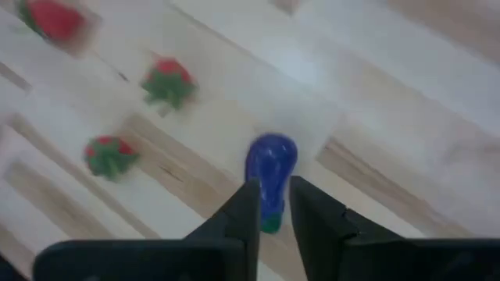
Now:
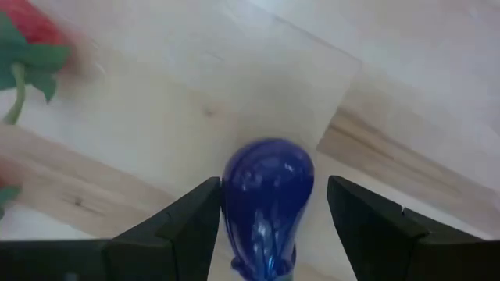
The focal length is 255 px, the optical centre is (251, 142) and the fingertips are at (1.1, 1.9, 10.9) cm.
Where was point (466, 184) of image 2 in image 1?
[408, 196]
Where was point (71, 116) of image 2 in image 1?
[183, 122]
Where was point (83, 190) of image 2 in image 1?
[175, 165]
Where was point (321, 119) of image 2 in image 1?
[317, 141]
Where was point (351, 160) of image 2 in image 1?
[336, 170]
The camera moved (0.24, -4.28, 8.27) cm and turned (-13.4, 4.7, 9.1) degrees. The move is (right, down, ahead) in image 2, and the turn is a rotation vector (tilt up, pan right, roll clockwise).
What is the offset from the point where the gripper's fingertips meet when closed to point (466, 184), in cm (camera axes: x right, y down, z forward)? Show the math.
In image 1: (408, 196)
Lens distortion: small
Without the rotation = (408, 196) rotated by (13.4, -4.7, -9.1) degrees = (381, 112)
Disparity in x = 381 - 466 = -85 px
Pixels from centre = 381 - 251 = 130 px
Depth = (focal length * move right - pixels from centre * move ahead) / disparity = (255 * 0.24 - 130 * 8.27) / (-85) = (61.2 - 1075.1) / (-85) = -1013.9 / (-85) = 11.9 cm
Right of the camera ≈ 10.2 cm
Down from the camera ≈ 2.0 cm
From the fingertips = (right, down, depth) - fingertips = (10.2, 2.0, 11.9) - (1.1, 1.9, 10.9) = (9.1, 0.1, 1.0) cm
Would closing now pinch that exact spot? no
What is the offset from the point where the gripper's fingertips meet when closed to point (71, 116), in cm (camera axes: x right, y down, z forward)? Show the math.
In image 1: (183, 122)
Lens distortion: small
Without the rotation = (183, 122) rotated by (13.4, -4.7, -9.1) degrees = (149, 72)
Disparity in x = 149 - 71 = 78 px
Pixels from centre = 149 - 251 = -102 px
Depth = (focal length * move right - pixels from centre * move ahead) / disparity = (255 * 0.24 - (-102) * 8.27) / 78 = (61.2 - (-843.54)) / 78 = 904.74 / 78 = 11.6 cm
Right of the camera = (x - centre x) * depth / focal length = (71 - 251) * 11.6 / 255 = -8.2 cm
Down from the camera = (y - centre y) * depth / focal length = (116 - 142) * 11.6 / 255 = -1.2 cm
From the fingertips = (right, down, depth) - fingertips = (-8.2, -1.2, 11.6) - (1.1, 1.9, 10.9) = (-9.3, -3.1, 0.7) cm
Would closing now pinch that exact spot? no
